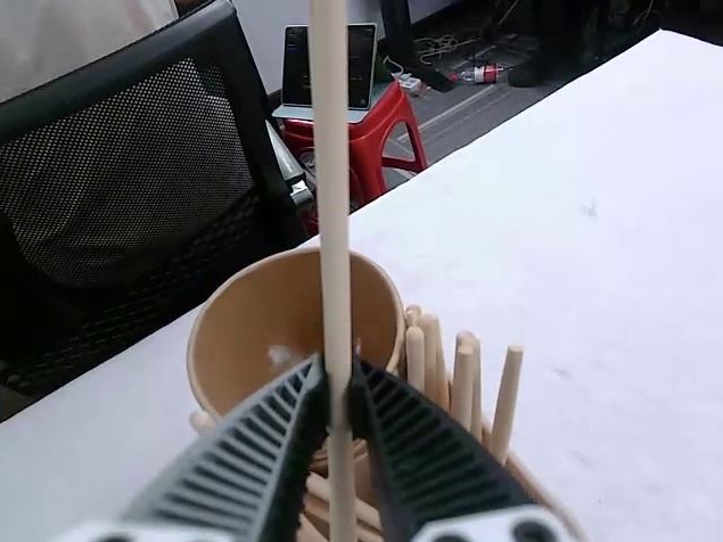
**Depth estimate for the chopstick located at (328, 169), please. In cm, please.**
11.3 centimeters.

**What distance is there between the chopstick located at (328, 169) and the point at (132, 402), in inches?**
13.4 inches.

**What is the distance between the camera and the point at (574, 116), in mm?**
484 millimeters.

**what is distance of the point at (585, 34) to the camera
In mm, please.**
1759 millimeters.

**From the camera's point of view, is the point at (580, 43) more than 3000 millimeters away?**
No.

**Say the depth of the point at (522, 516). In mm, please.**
82 millimeters.

